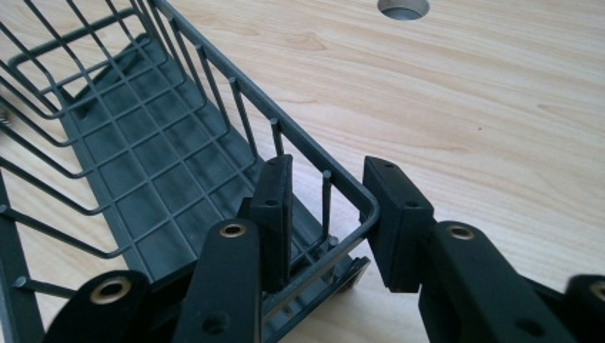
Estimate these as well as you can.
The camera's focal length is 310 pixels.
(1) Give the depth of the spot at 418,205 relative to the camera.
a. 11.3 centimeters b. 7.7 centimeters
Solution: b
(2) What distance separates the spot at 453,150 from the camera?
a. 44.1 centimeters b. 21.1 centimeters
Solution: b
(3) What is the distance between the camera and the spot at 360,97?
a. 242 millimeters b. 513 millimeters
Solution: a
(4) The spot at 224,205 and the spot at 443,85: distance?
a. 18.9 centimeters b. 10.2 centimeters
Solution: a
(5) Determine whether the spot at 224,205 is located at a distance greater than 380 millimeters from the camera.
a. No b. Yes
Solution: a
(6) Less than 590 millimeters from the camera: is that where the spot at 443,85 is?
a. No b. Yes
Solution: b
